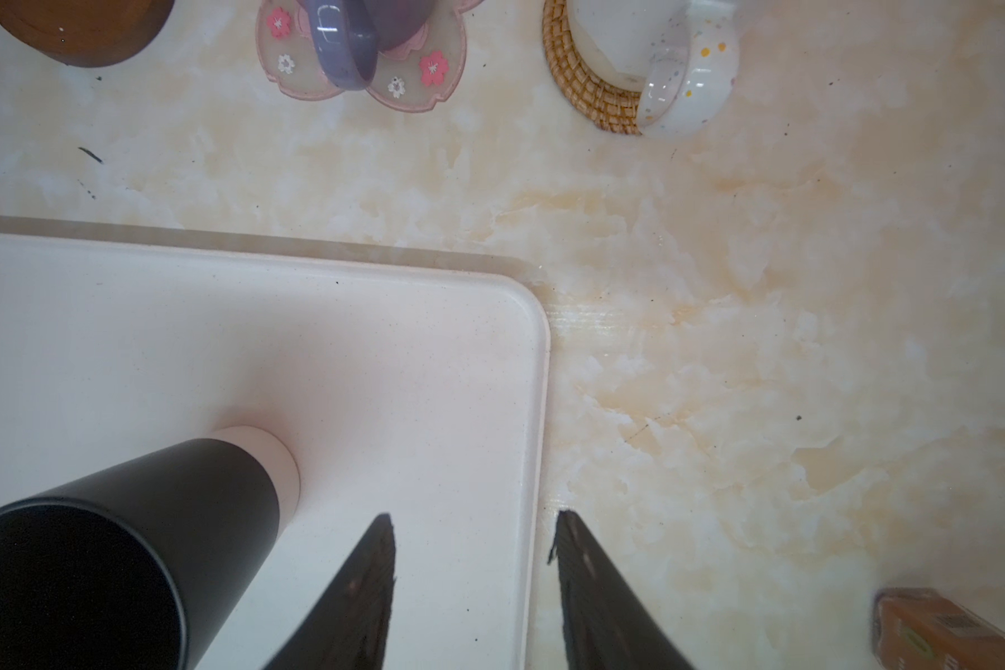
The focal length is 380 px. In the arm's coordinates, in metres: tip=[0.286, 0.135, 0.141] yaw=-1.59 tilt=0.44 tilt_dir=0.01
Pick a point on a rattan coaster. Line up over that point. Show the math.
Rattan coaster: at (601, 101)
Spot straight below the gripper: (475, 411)
Offset right in the image: about 0.067 m
Offset up in the image: about 0.165 m
Image right, in the arm's axes = (cos(yaw), sin(yaw)) = (cos(-1.59), sin(-1.59)) = (-0.019, -1.000)
Image up, in the arm's axes = (-sin(yaw), cos(yaw)) = (1.000, -0.019)
Move = offset right * image right + offset up * image up = 0.067 * (-0.019, -1.000) + 0.165 * (1.000, -0.019) = (0.164, -0.070) m
New position = tip + move = (0.286, 0.135) + (0.164, -0.070) = (0.450, 0.065) m
Length of the move = sqrt(0.164^2 + (-0.070)^2) = 0.178 m
Lined up to begin with (within 0.02 m)? 0.178 >= 0.02, so no
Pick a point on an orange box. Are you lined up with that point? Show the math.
Orange box: at (910, 645)
Spot straight below the gripper: (475, 411)
Offset right in the image: about 0.241 m
Offset up in the image: about -0.114 m
Image right, in the arm's axes = (cos(yaw), sin(yaw)) = (cos(-1.59), sin(-1.59)) = (-0.019, -1.000)
Image up, in the arm's axes = (-sin(yaw), cos(yaw)) = (1.000, -0.019)
Move = offset right * image right + offset up * image up = 0.241 * (-0.019, -1.000) + (-0.114) * (1.000, -0.019) = (-0.119, -0.239) m
New position = tip + move = (0.286, 0.135) + (-0.119, -0.239) = (0.167, -0.104) m
Length of the move = sqrt((-0.119)^2 + (-0.239)^2) = 0.267 m
Lined up (within 0.02 m)? 0.267 >= 0.02, so no
